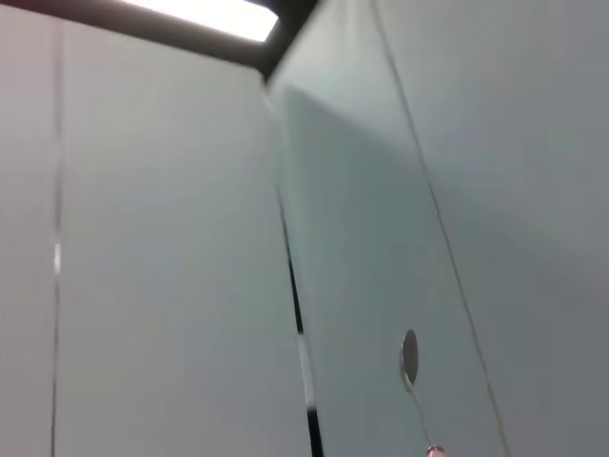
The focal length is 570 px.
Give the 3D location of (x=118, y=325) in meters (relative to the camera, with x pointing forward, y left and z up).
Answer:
(0.907, 0.301, -0.149)

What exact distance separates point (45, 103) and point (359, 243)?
23.52 inches

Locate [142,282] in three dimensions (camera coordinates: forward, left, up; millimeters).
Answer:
(961, 280, -87)

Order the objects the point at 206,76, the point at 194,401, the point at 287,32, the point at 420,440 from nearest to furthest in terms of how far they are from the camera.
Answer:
1. the point at 420,440
2. the point at 194,401
3. the point at 206,76
4. the point at 287,32

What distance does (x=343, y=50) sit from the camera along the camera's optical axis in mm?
1049

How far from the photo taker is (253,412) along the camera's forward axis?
37.87 inches

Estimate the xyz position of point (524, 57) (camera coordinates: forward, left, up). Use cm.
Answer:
(68.2, -25.1, 20.2)

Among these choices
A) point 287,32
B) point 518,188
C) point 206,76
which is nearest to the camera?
point 518,188

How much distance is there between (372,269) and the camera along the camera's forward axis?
916 mm

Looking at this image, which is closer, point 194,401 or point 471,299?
point 471,299

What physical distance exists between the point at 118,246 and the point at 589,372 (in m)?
0.722

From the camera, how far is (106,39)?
1151 millimetres

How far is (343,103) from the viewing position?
102.9cm

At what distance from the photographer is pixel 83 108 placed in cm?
105.0

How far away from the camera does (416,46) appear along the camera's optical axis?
0.858 meters

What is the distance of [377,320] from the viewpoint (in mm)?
894

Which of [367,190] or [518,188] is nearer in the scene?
[518,188]

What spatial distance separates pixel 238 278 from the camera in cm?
106.5

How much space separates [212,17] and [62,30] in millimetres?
504

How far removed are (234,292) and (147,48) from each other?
55.0 cm

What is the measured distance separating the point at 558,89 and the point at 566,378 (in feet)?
1.025

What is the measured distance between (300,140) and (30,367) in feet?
2.074
